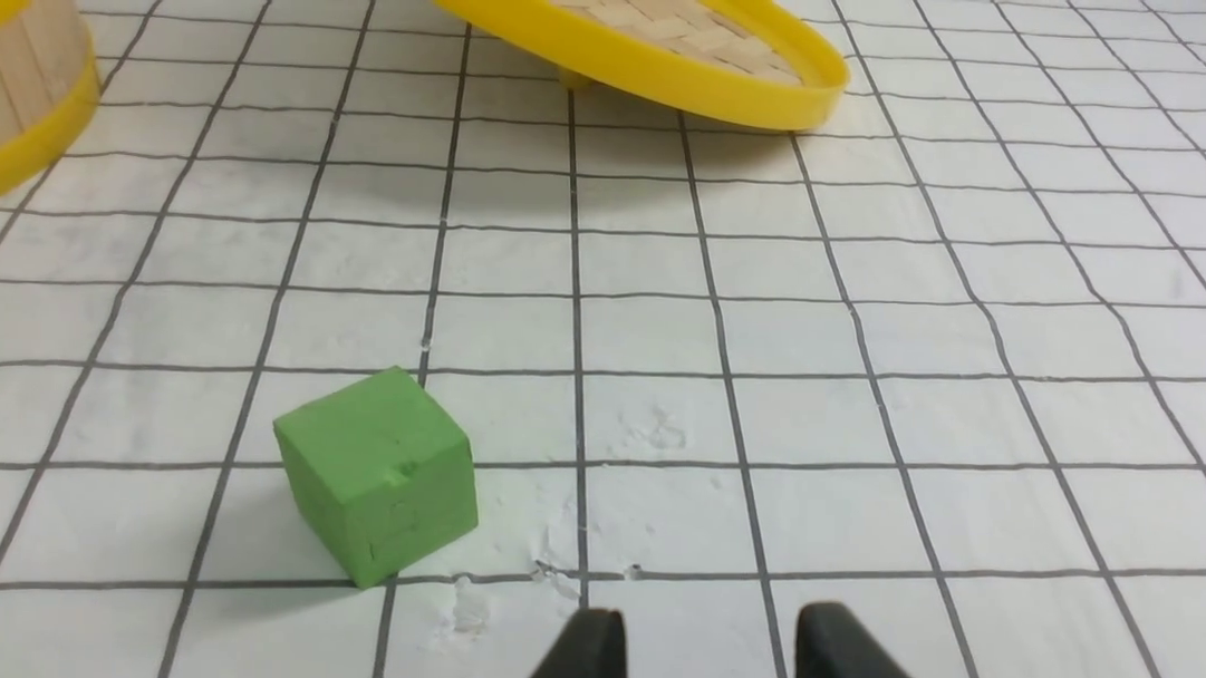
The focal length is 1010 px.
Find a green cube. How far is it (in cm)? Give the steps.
Pixel: (376, 455)
Edge pixels: (341, 390), (424, 555)
Size in pixels = sqrt((424 - 341)^2 + (555 - 390)^2) = 185 px
Physical size ≈ 4.6 cm
Depth = focal length * physical size / size in pixels = 1010 * 4.6 / 185 = 25.1 cm
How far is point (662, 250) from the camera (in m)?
0.370
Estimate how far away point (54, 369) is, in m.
0.299
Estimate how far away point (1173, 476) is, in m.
0.307
